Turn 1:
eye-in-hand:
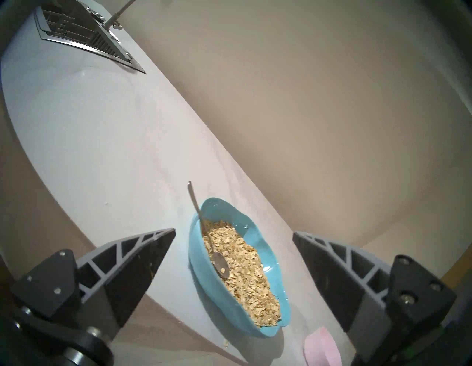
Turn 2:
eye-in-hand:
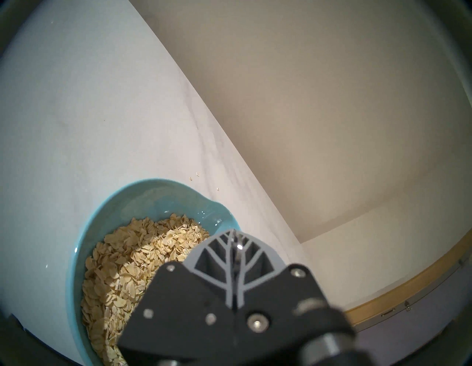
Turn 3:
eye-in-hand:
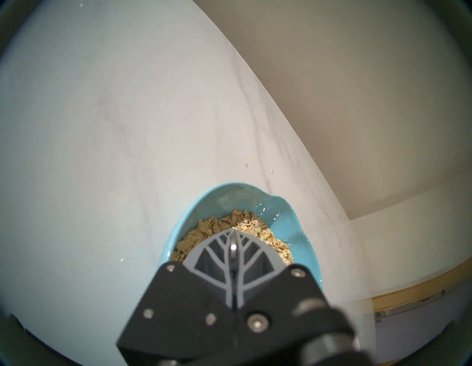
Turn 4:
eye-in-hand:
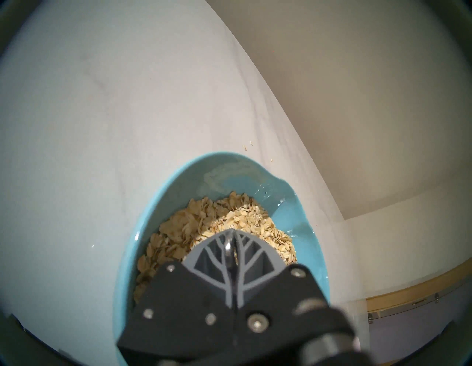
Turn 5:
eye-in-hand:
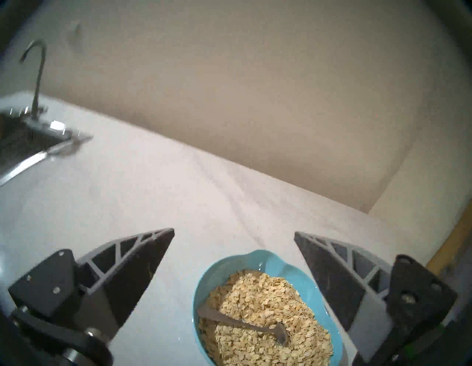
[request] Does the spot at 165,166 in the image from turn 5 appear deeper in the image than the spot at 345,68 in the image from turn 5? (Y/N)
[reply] N
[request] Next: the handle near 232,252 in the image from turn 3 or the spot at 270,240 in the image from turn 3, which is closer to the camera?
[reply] the handle near 232,252 in the image from turn 3
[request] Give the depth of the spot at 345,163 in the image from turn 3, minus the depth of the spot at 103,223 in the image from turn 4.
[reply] 36.3 inches
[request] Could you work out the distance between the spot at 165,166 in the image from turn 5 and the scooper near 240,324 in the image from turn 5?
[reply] 20.2 inches
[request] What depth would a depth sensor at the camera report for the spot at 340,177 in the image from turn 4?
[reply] 42.5 inches
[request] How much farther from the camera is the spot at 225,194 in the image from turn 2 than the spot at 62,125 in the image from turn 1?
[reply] 9.3 inches
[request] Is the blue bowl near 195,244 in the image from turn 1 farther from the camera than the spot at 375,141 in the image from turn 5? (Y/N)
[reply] N
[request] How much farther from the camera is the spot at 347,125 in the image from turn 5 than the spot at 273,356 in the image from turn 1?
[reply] 29.4 inches
